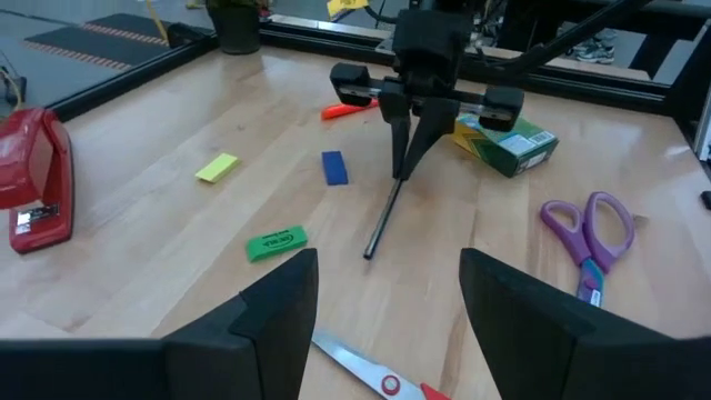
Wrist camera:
As the camera sees it, getting the blue eraser near <334, 166> to the yellow eraser near <223, 165> takes a move of 11.4 centimetres left, 0.1 centimetres up and 0.6 centimetres back.
Horizontal side of the green eraser near <270, 245> where the fingertips appear: right
Vertical direction of the green eraser near <270, 245> from the yellow eraser near <223, 165> in the frame: down
